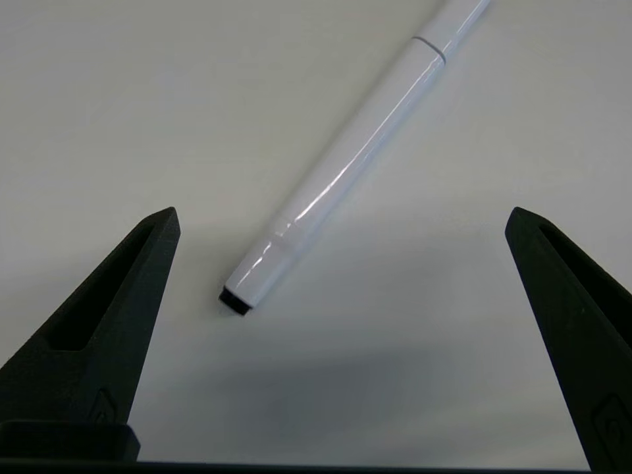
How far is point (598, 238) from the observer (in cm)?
15.9

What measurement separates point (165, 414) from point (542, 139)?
6.80 inches

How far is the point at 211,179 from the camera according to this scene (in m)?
0.16

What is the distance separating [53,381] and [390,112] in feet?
0.43

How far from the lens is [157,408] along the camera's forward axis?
15.2 centimetres

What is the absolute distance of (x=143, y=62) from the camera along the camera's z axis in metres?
0.16

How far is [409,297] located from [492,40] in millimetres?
103

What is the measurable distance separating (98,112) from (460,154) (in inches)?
5.45

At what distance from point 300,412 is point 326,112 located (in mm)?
111

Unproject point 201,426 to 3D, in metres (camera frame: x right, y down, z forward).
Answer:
(-0.041, 0.068, 0.151)

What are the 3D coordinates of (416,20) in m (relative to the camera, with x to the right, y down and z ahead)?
(0.038, -0.083, 0.164)

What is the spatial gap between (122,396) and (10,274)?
4.10 inches

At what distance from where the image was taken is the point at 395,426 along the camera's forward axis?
0.15 metres

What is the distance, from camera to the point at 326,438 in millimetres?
152

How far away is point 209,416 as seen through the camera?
152 millimetres

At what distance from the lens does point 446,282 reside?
0.519 ft

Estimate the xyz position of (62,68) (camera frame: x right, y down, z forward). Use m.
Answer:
(-0.098, -0.065, 0.161)

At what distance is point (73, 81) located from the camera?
160 mm
